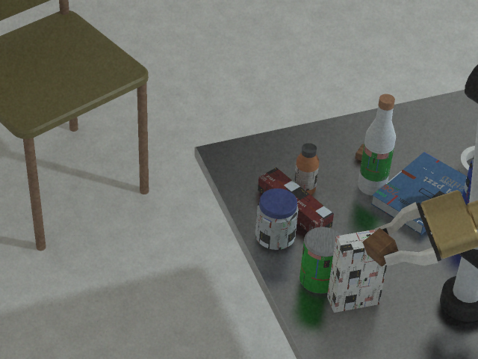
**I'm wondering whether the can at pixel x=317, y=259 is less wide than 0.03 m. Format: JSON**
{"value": false}

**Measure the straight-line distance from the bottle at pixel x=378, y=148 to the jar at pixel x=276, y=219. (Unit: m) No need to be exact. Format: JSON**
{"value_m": 0.3}

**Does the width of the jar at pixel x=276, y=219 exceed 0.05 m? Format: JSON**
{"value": true}

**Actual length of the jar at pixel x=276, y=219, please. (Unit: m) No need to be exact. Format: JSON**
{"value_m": 0.1}

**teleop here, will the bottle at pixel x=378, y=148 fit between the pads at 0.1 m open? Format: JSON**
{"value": true}

